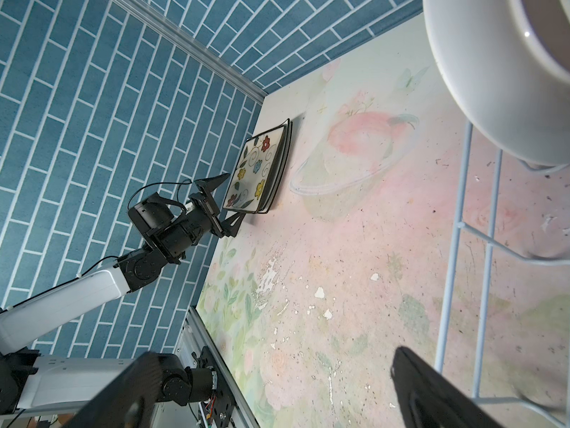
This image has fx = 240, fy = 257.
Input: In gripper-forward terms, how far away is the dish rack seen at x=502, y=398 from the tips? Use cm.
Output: About 6.2 cm.
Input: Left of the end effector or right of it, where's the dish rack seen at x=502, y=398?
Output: Right.
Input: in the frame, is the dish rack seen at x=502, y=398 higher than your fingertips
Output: No.
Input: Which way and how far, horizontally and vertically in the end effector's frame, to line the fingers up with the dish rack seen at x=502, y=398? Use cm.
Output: Right 20.3 cm; down 13.5 cm.
